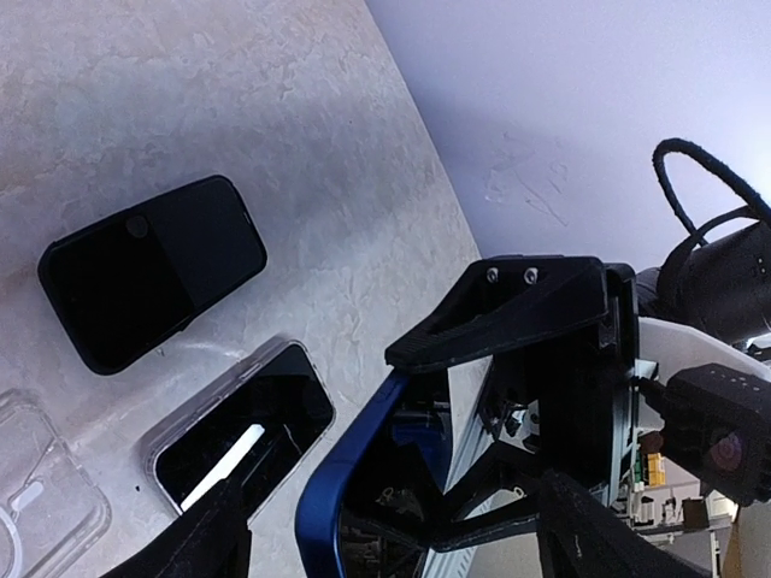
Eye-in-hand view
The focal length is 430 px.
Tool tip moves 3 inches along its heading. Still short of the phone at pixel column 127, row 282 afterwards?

Yes

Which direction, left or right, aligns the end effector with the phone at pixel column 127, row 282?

From the hand's current position, the phone at pixel column 127, row 282 is to the left.

